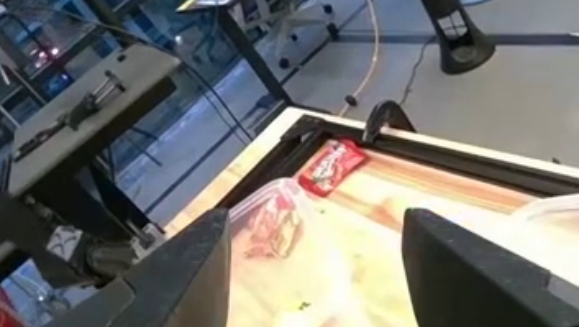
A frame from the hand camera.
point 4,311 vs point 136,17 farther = Point 136,17
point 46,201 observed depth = 111 cm
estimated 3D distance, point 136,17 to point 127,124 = 264 cm
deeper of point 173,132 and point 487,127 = Point 173,132
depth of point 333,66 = 324 cm
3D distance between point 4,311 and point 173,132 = 185 cm
